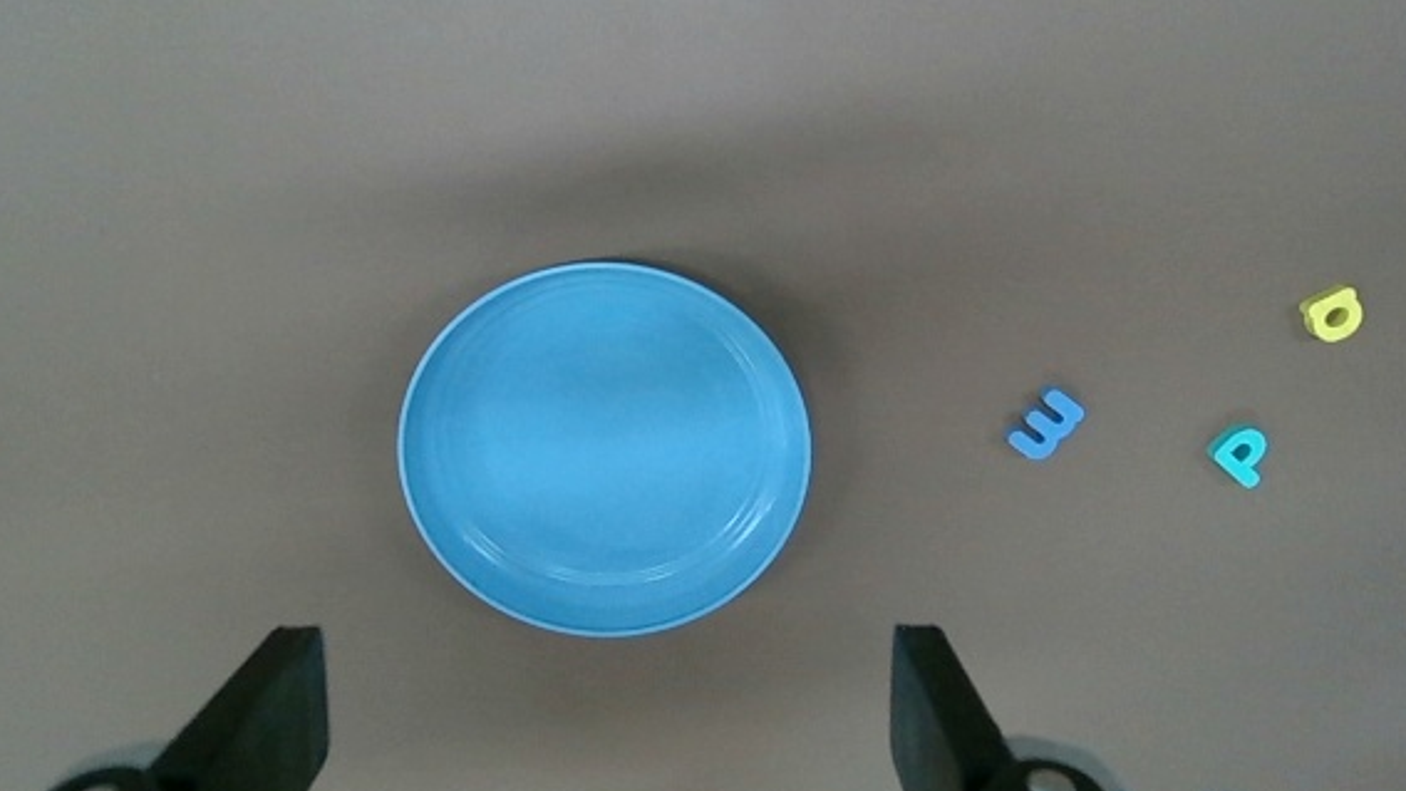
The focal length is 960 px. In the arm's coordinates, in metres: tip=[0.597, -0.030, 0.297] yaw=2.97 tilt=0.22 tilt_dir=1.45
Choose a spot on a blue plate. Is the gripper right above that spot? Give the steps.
Blue plate: at (606, 445)
Where the gripper would land: (642, 219)
Gap right in the picture ~ -0.020 m
Gap up in the picture ~ -0.113 m
Picture right, in the arm's axes = (cos(yaw), sin(yaw)) = (cos(2.97), sin(2.97)) = (-0.985, 0.171)
Picture up, in the arm's axes = (-sin(yaw), cos(yaw)) = (-0.171, -0.985)
Move = gap right * picture right + gap up * picture up = -0.020 * (-0.985, 0.171) + (-0.113) * (-0.171, -0.985) = (0.039, 0.108) m
New position = tip + move = (0.597, -0.030) + (0.039, 0.108) = (0.636, 0.078) m
Distance to move = sqrt(0.039**2 + 0.108**2) = 0.115 m
Lined up (within 0.02 m)? 0.115 >= 0.02, so no
